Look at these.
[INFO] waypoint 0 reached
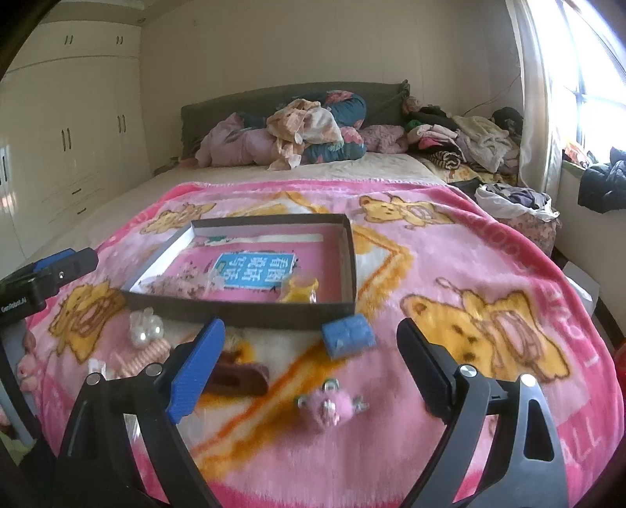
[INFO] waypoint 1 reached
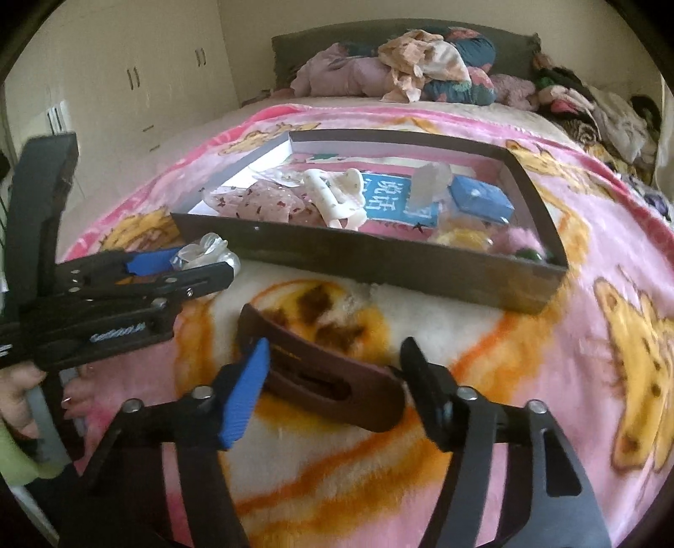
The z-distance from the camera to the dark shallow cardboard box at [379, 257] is 14.0cm.
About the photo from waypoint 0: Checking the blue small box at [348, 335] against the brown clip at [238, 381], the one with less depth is the brown clip.
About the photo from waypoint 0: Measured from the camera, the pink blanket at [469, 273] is 29.3cm away.
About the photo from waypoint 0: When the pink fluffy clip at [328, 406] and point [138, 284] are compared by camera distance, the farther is point [138, 284].
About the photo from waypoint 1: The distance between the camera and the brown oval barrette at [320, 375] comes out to 11.1cm.
